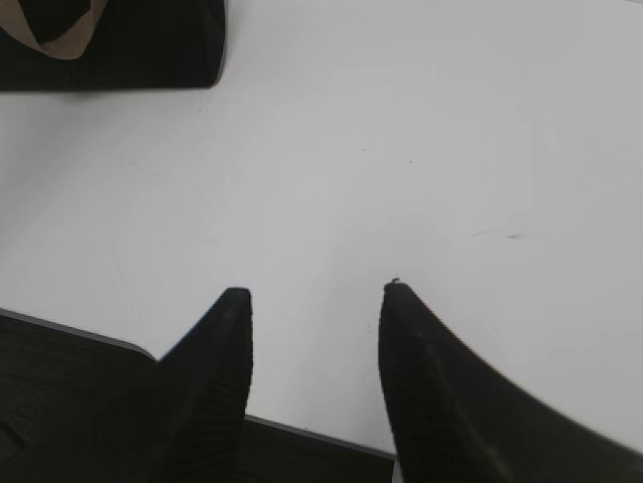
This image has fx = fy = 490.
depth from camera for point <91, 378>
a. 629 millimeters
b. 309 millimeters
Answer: b
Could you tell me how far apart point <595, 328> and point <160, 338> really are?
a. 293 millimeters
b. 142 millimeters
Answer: a
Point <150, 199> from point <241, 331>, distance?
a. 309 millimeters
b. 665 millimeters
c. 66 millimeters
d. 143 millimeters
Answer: a
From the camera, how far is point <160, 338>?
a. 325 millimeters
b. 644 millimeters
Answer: a
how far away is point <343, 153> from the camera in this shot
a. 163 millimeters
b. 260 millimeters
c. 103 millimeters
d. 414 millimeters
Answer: d
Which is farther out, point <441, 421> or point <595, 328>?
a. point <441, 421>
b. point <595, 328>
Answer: b
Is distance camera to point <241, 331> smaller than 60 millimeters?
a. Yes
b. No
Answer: b
